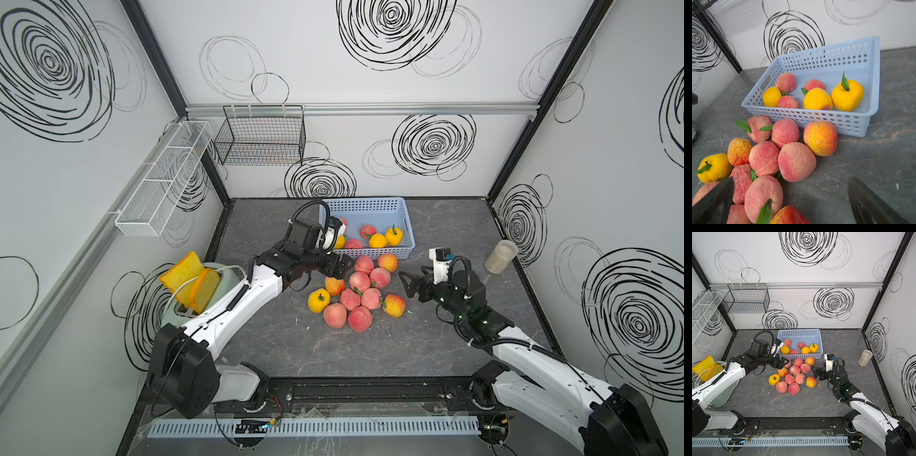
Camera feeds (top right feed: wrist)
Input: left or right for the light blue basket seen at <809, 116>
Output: Right
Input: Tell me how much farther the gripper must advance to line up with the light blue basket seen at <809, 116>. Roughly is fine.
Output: Approx. 7 inches
